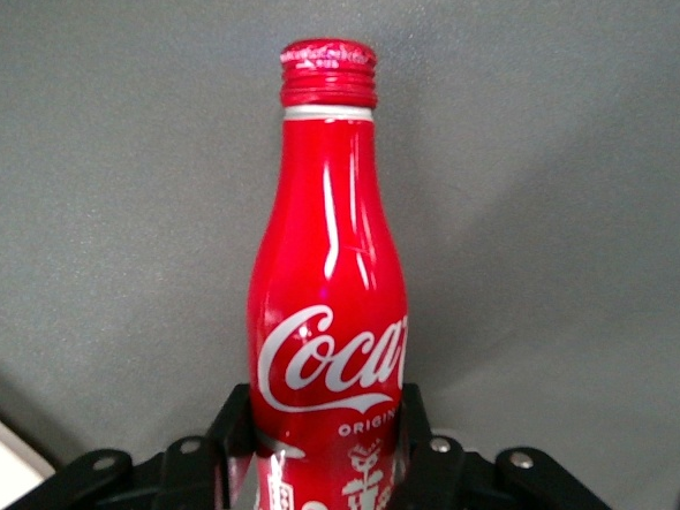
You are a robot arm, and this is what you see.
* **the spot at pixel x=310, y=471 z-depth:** 5in
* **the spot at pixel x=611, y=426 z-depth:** 7in
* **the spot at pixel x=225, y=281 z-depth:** 6in
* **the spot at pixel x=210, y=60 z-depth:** 6in
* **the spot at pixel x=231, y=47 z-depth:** 6in
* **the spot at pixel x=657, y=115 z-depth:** 6in
